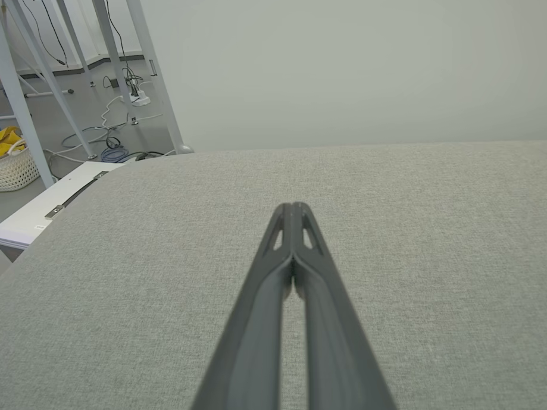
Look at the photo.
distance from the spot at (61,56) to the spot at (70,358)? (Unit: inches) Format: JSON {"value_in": 116.4}
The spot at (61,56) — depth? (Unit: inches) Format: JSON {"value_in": 91.4}
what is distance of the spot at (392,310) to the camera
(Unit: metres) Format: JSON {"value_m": 0.229}
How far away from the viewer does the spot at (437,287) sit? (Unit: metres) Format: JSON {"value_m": 0.238}
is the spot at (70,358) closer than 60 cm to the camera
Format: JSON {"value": true}
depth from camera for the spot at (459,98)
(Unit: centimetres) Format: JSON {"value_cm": 58.5}
